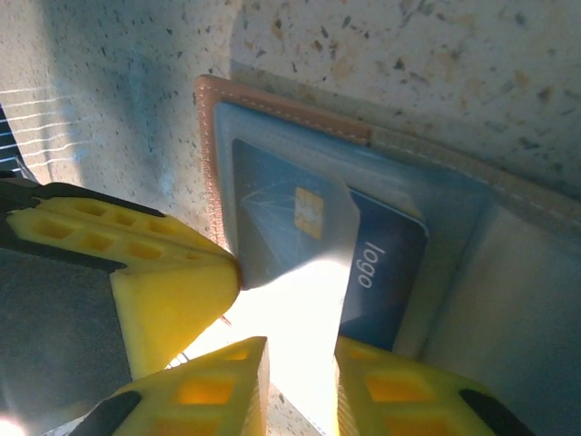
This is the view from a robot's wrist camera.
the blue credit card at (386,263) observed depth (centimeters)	7.3
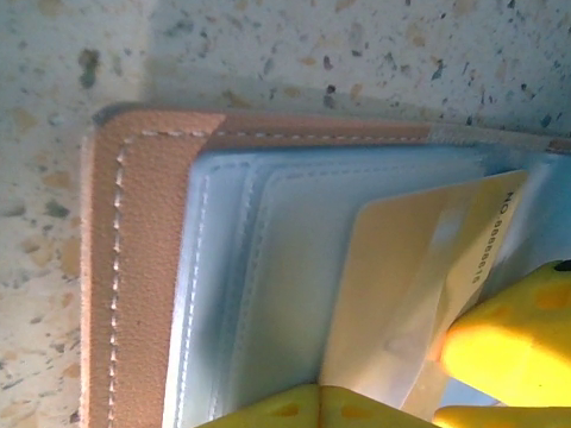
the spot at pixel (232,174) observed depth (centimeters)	6.2
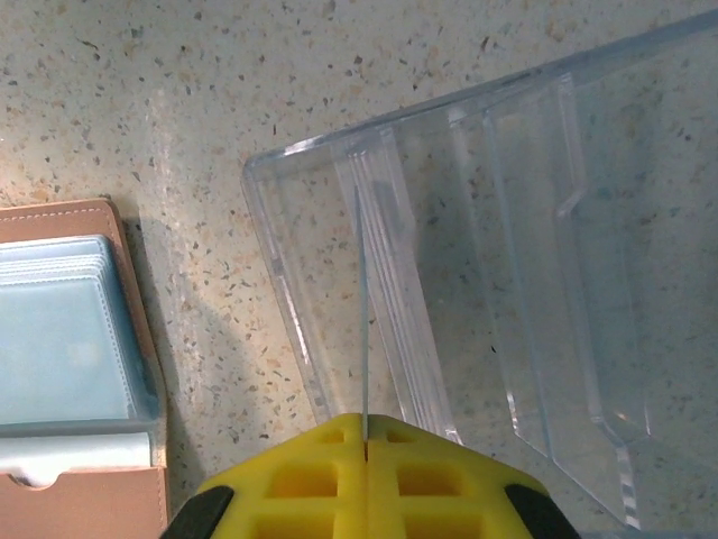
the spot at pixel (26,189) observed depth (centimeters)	15.4
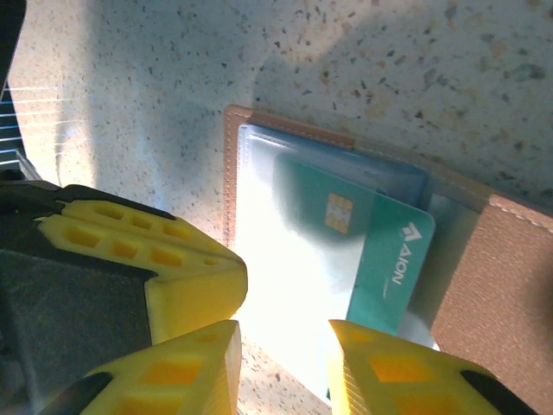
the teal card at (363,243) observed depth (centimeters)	9.6
